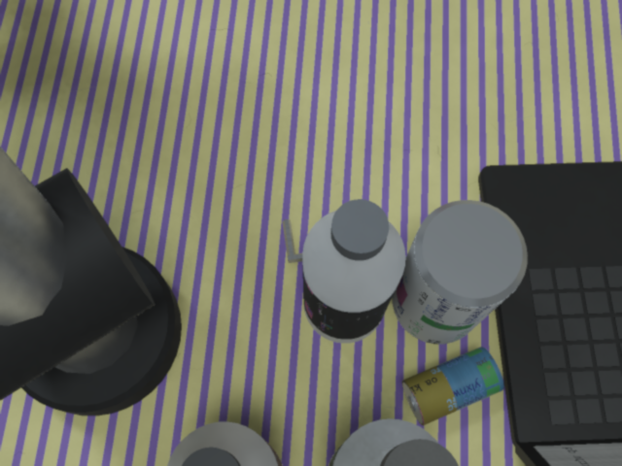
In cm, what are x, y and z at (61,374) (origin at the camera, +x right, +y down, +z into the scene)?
(-16.6, 9.4, 46.3)

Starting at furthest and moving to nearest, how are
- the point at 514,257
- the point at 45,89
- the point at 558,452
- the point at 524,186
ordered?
the point at 45,89 > the point at 524,186 > the point at 558,452 > the point at 514,257

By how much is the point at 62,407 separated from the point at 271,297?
161 millimetres

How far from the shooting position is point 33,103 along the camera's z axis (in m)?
0.572

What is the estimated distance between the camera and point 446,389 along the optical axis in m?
0.463

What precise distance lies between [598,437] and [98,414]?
34.1cm

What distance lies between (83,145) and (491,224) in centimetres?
33.3

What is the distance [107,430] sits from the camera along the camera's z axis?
0.484 metres

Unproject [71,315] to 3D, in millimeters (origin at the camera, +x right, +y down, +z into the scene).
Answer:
(-121, 41, 350)

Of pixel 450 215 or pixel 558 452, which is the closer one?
pixel 450 215

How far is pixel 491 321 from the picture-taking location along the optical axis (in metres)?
0.512

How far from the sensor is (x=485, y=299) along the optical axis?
15.48 inches

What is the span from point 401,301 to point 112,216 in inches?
9.19

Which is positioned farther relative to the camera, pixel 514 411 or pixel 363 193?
pixel 363 193

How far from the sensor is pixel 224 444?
354 millimetres

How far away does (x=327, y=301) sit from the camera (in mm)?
407

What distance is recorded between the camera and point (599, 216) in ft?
1.731
